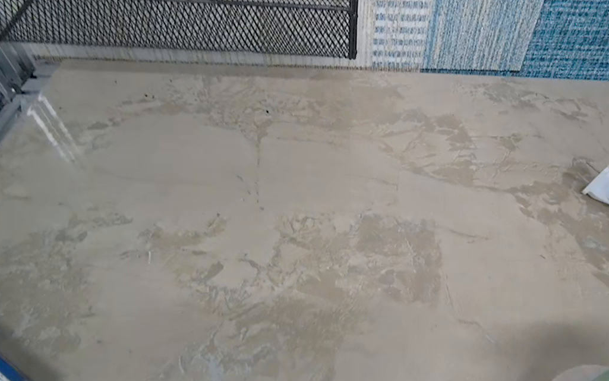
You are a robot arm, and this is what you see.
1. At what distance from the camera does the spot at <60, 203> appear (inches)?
15.3 in
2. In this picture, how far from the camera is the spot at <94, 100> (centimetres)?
49.0 cm
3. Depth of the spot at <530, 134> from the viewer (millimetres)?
414 mm
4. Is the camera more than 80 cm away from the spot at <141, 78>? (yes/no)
no
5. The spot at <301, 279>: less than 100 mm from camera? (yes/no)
no
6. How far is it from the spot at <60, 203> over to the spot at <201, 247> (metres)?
0.140 m
